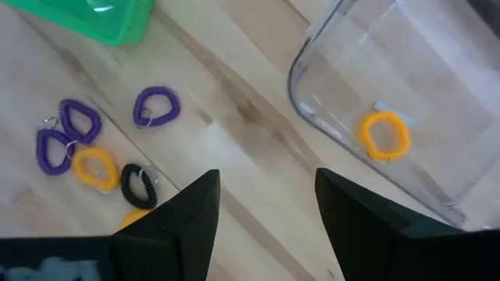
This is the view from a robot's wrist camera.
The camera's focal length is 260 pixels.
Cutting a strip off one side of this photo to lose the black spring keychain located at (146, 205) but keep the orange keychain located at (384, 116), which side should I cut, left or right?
Left.
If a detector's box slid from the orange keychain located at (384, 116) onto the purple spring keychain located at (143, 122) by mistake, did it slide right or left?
Left.
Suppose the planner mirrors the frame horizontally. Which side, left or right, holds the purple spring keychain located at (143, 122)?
Right.
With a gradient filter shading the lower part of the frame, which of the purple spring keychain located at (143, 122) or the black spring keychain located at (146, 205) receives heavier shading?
The black spring keychain.
